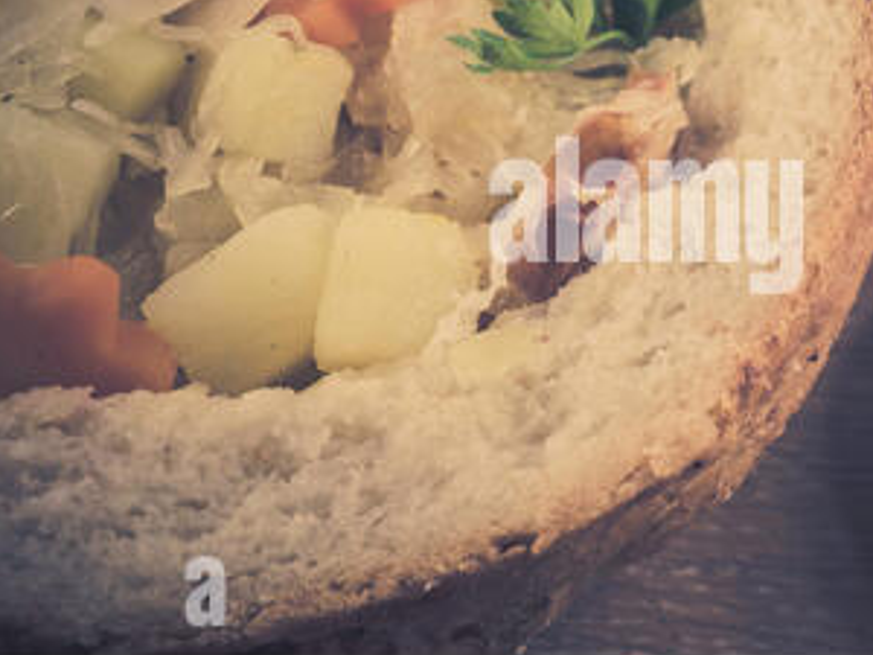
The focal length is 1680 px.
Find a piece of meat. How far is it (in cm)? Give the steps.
Pixel: (600, 141)
Edges: (519, 292), (664, 77)
Size in the image = √((664 - 519)² + (292 - 77)²) = 259 px
Physical size ≈ 3.7 cm
Depth = focal length · physical size / size in the image = 1680 · 3.7 / 259 = 24.0 cm
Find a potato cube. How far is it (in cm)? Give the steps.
Pixel: (248, 304)
Edges: (184, 368), (330, 216)
Size in the image = √((330 - 184)² + (368 - 216)²) = 211 px
Physical size ≈ 2.9 cm
Depth = focal length · physical size / size in the image = 1680 · 2.9 / 211 = 23.1 cm
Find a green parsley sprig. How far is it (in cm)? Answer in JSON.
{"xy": [603, 1], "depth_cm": 25.5}
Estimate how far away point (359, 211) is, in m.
0.233
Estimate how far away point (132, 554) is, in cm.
22.7
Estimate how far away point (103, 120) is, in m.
0.239
